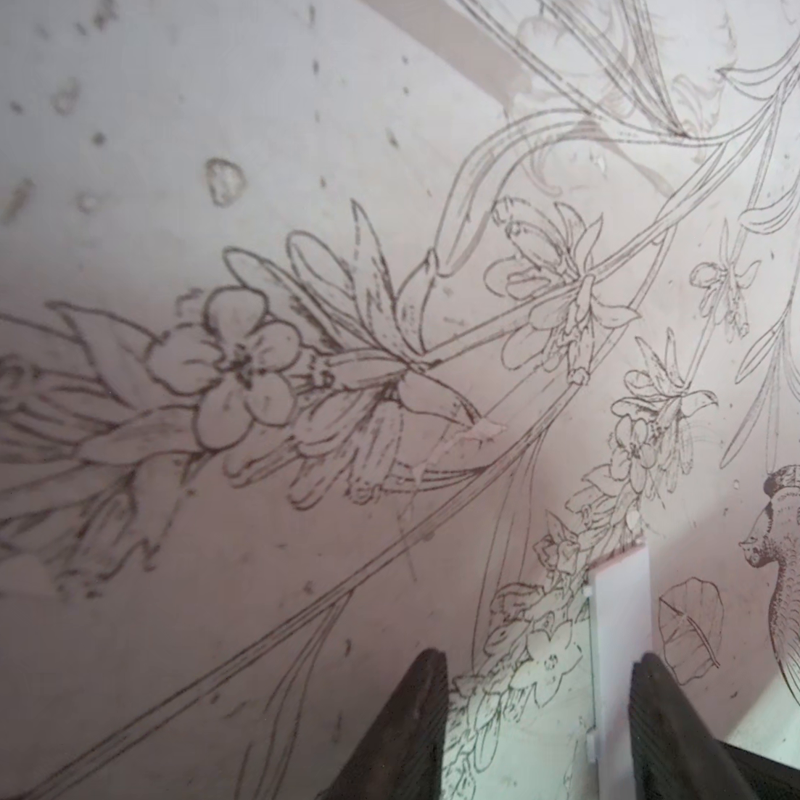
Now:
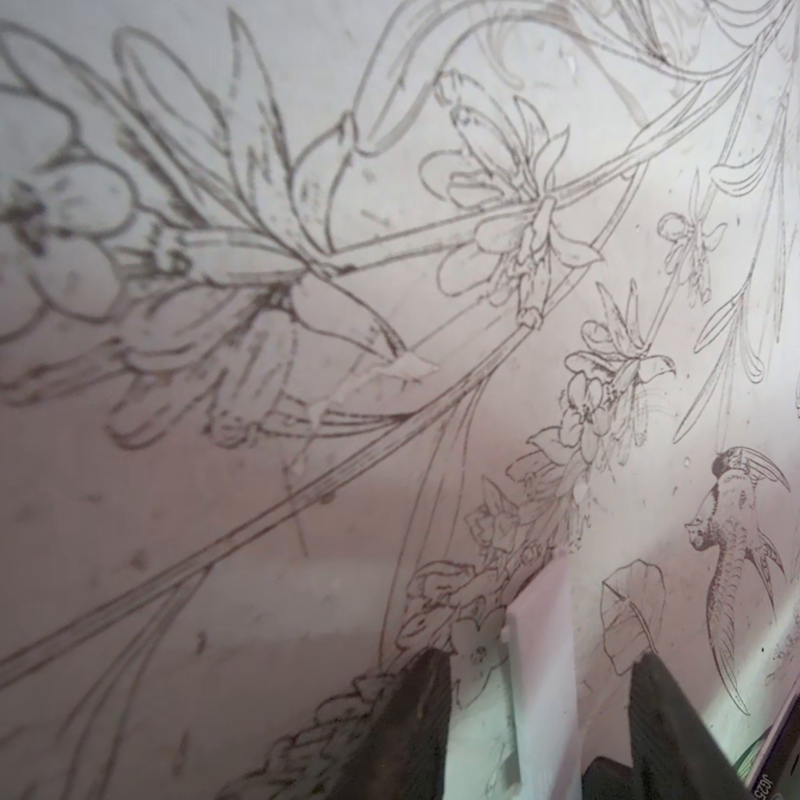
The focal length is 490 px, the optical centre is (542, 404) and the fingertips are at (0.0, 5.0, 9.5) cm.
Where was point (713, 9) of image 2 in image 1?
[730, 76]
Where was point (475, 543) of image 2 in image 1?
[543, 567]
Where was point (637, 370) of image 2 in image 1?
[679, 406]
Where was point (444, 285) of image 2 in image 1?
[507, 362]
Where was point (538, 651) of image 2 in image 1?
[601, 659]
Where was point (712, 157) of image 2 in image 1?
[740, 204]
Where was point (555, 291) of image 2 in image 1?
[599, 350]
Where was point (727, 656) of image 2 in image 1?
[796, 670]
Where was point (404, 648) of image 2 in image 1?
[490, 654]
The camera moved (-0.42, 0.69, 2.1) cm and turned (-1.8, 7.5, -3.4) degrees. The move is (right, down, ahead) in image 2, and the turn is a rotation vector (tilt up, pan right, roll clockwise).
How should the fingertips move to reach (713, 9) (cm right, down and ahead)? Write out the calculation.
In image 1: (730, 76)
Lens distortion: small
Corrected for the turn = (730, 76) rotated by (1.8, -7.5, 3.4) degrees = (681, 78)
Disparity in y = 78 - 9 = 69 px
Pixels from centre = 78 - 404 = -326 px
Depth = (focal length * move down - pixels from centre * move ahead) / disparity = (490 * 0.69 - (-326) * 2.1) / 69 = (338.1 - (-684.6)) / 69 = 1022.7 / 69 = 14.8 cm
Right of the camera ≈ 5.2 cm
Down from the camera ≈ -11.2 cm
From the fingertips = (right, down, depth) - fingertips = (5.2, -11.2, 14.8) - (0.0, 5.0, 9.5) = (5.2, -16.2, 5.3) cm
Between the fingers? no
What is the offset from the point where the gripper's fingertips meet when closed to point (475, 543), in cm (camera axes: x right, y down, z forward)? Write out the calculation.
In image 1: (543, 567)
Lens distortion: small
Corrected for the turn = (543, 567) rotated by (1.8, -7.5, 3.4) degrees = (470, 549)
Disparity in y = 549 - 543 = 6 px, too small to triangulate
Depth by eye ≈ 10.2 cm
Right of the camera ≈ -1.4 cm
Down from the camera ≈ 2.7 cm
From the fingertips = (right, down, depth) - fingertips = (-1.4, 2.7, 10.2) - (0.0, 5.0, 9.5) = (-1.4, -2.3, 0.7) cm
Between the fingers? no
